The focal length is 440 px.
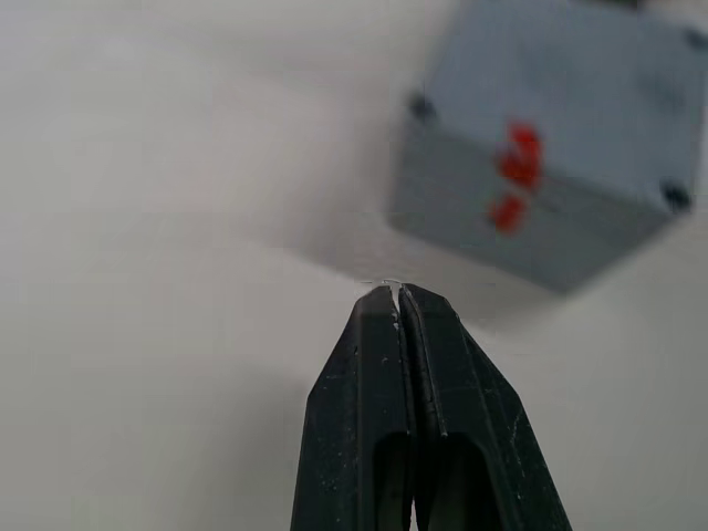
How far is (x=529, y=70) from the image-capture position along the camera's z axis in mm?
125

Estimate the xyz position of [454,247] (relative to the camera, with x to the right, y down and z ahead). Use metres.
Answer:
(0.037, -0.006, 0.159)

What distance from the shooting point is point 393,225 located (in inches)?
6.48

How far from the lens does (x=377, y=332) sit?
2.85 inches

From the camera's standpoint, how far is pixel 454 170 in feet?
0.412

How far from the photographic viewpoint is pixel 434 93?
0.119 metres

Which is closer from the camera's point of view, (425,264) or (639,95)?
(639,95)

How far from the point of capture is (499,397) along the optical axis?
0.205ft

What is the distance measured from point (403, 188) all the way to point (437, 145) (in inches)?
1.03

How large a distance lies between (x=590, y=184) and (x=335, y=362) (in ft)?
0.273

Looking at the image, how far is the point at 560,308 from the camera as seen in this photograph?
0.496 ft

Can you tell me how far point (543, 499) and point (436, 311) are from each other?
32 millimetres

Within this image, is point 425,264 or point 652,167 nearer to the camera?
point 652,167

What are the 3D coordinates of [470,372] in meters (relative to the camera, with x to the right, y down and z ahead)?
(0.017, 0.016, 0.064)

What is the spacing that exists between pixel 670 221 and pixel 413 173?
69 millimetres

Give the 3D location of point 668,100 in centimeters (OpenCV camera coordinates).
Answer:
(9.0, -4.7, 12.2)

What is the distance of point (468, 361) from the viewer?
0.066 m

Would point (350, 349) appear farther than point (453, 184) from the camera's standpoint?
No

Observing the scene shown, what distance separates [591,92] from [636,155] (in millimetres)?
23

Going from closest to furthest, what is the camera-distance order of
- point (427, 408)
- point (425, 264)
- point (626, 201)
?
point (427, 408) < point (626, 201) < point (425, 264)

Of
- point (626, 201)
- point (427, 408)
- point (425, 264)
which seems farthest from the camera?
point (425, 264)

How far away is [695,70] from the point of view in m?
0.128
